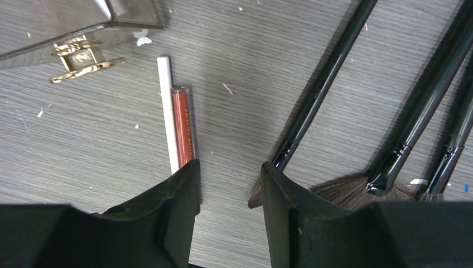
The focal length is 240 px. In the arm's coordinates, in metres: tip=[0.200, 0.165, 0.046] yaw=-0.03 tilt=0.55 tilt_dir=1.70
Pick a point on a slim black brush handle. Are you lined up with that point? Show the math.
Slim black brush handle: at (310, 104)
Going straight down, the gripper lands at: (234, 144)
Error right in the image ≈ 0.052 m
Error up in the image ≈ 0.034 m
Image right, in the arm's axes = (cos(yaw), sin(yaw)) = (cos(-0.03), sin(-0.03)) = (1.000, -0.030)
Image up, in the arm's axes = (-sin(yaw), cos(yaw)) = (0.030, 1.000)
Move = error right × image right + error up × image up = 0.052 × (1.000, -0.030) + 0.034 × (0.030, 1.000) = (0.053, 0.032) m
New position = tip + move = (0.200, 0.165) + (0.053, 0.032) = (0.253, 0.197) m
Length of the move = √(0.053² + 0.032²) = 0.062 m
Lined up (within 0.02 m)? 0.062 ≥ 0.02, so no
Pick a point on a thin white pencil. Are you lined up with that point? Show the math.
Thin white pencil: at (163, 60)
Going straight down, the gripper lands at: (234, 144)
Error right in the image ≈ -0.046 m
Error up in the image ≈ 0.062 m
Image right, in the arm's axes = (cos(yaw), sin(yaw)) = (cos(-0.03), sin(-0.03)) = (1.000, -0.030)
Image up, in the arm's axes = (-sin(yaw), cos(yaw)) = (0.030, 1.000)
Move = error right × image right + error up × image up = -0.046 × (1.000, -0.030) + 0.062 × (0.030, 1.000) = (-0.044, 0.063) m
New position = tip + move = (0.200, 0.165) + (-0.044, 0.063) = (0.156, 0.228) m
Length of the move = √((-0.044)² + 0.063²) = 0.077 m
Lined up (within 0.02 m)? 0.077 ≥ 0.02, so no
